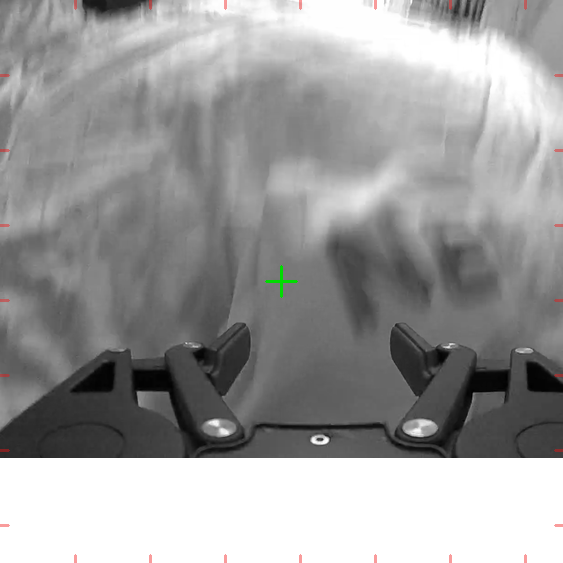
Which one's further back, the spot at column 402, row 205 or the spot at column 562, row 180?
The spot at column 562, row 180.
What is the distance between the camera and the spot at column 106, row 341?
23.1cm.
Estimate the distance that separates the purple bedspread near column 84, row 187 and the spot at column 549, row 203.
60.8cm.
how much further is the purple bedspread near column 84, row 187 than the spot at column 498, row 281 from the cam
7.8cm.
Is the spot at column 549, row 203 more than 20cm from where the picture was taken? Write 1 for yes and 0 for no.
1
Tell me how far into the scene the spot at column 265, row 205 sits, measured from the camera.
32.2cm.
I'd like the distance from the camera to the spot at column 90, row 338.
23.1cm.
